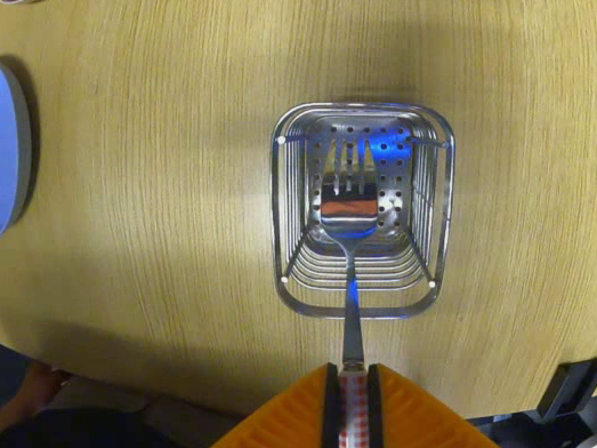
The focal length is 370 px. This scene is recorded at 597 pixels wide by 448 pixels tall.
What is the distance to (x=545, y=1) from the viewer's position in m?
0.17

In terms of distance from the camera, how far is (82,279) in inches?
12.77

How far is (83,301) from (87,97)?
0.22 metres

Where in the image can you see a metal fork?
[348,192]

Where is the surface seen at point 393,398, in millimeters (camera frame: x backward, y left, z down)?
(-110, -30, 67)

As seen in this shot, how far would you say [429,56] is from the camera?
0.685ft

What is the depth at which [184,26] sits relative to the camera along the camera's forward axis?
0.767 feet

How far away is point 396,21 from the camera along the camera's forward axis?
0.674ft

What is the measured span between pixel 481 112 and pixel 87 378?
0.53m

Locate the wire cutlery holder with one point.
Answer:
[288,192]

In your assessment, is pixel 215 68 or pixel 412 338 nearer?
pixel 215 68

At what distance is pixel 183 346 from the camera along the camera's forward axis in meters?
0.32

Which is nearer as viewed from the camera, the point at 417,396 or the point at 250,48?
the point at 417,396

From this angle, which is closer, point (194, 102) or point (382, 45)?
point (382, 45)

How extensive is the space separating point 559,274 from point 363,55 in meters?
0.24

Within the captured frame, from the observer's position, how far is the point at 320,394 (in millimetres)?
119

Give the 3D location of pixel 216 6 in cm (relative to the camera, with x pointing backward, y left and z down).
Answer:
(-22.5, 6.7, -17.9)

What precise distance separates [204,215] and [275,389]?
0.20m

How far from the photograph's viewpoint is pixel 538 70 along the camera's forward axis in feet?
0.64
